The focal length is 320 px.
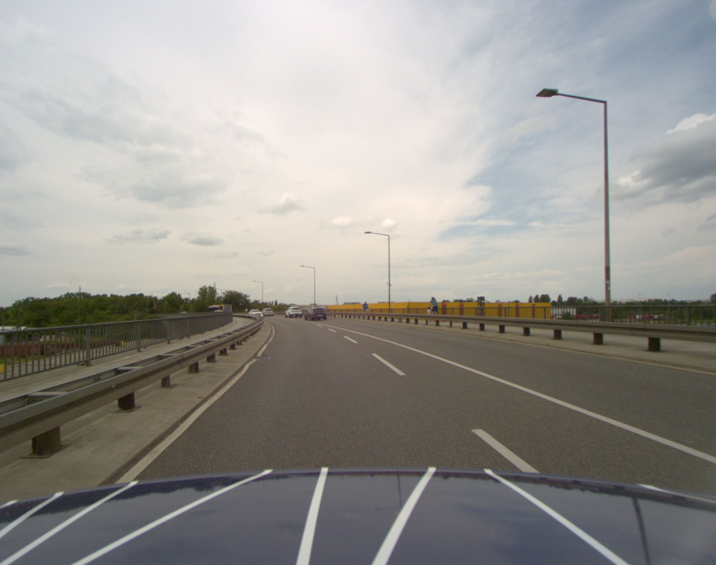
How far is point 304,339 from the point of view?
608 inches

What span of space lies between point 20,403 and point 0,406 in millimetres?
228

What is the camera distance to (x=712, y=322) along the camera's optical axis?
9385mm

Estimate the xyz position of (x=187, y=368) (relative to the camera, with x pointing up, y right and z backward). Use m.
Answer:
(-1.64, -3.28, -5.63)

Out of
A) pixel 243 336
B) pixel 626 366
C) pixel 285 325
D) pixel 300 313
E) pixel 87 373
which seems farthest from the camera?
pixel 300 313

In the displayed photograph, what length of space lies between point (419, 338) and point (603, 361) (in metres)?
7.07

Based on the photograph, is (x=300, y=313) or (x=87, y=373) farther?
(x=300, y=313)

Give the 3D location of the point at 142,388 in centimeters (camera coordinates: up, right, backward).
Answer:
(-151, -310, -413)

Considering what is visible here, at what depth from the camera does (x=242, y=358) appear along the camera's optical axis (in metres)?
9.69

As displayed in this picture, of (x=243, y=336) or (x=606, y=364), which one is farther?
(x=243, y=336)

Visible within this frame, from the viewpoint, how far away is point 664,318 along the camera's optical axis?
34.3 feet

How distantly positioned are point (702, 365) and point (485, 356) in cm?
406

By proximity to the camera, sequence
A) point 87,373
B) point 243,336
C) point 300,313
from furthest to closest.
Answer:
1. point 300,313
2. point 243,336
3. point 87,373

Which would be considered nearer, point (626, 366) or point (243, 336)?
point (626, 366)

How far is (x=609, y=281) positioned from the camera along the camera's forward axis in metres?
12.5

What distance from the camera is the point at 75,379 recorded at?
610 cm

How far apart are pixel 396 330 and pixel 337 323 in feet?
35.8

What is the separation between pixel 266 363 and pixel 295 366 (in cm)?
111

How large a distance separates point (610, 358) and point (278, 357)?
354 inches

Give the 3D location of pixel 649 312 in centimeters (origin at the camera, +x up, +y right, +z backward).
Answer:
(-101, 894, -1086)

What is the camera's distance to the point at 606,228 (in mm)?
12656

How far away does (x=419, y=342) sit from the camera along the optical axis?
12793 mm

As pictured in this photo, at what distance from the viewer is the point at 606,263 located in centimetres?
1258
